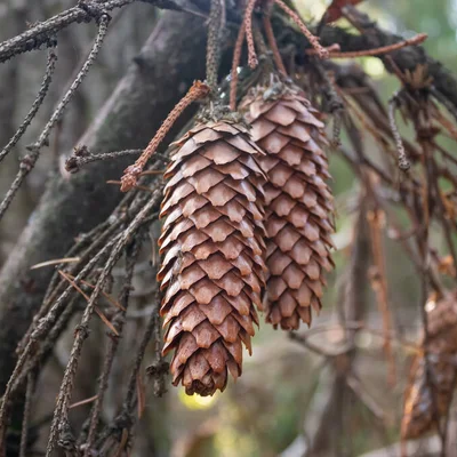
real length of the hanging pine cone at (x=210, y=254) in cm? Digits only.
11.3
the hanging pine cone at (x=210, y=254) broader than 7.8 cm
no
How far from the camera would you say the hanging pine cone at (x=210, y=254) is in cm? Digits only.
34.0
